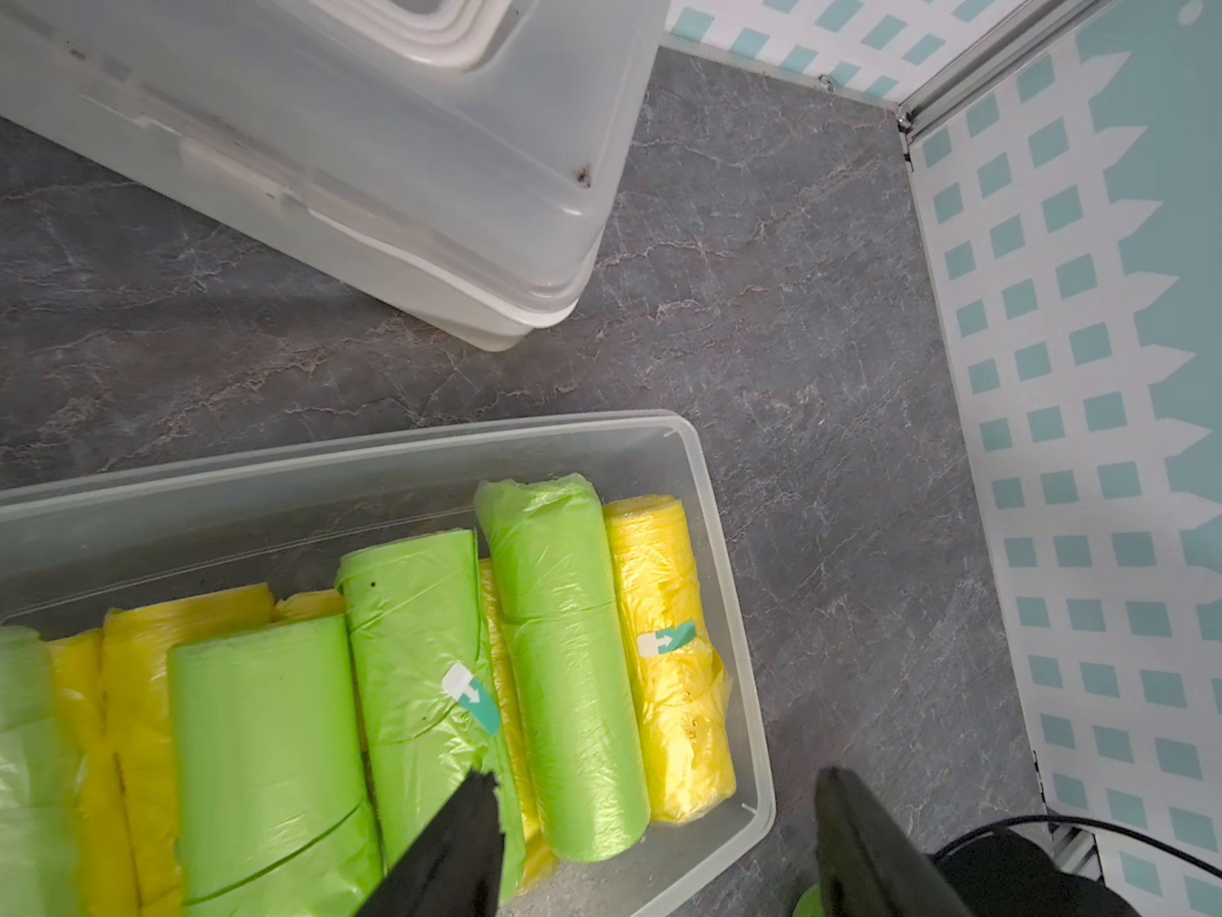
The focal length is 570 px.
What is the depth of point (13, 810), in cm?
14.5
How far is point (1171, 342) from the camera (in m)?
0.470
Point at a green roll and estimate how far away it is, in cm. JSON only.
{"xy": [539, 520], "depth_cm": 23.1}
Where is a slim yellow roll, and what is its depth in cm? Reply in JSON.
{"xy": [674, 664], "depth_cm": 25.6}
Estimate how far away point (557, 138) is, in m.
0.200
